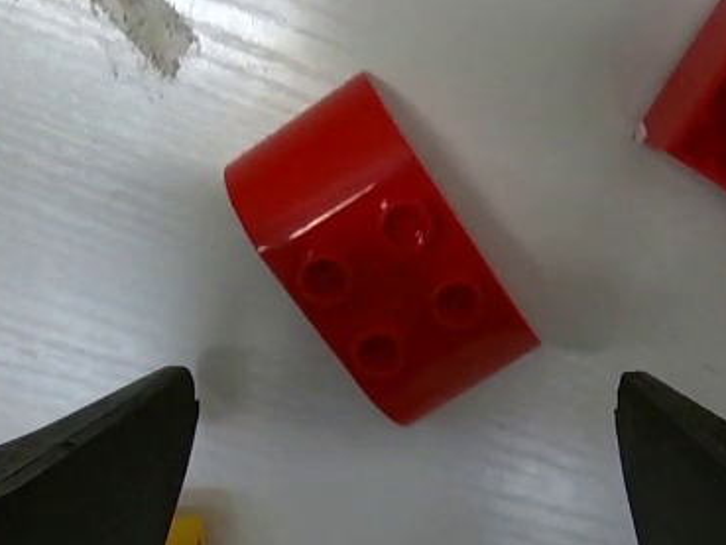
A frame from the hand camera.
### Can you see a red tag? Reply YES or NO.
NO

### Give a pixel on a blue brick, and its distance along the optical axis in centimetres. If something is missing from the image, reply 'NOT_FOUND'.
NOT_FOUND

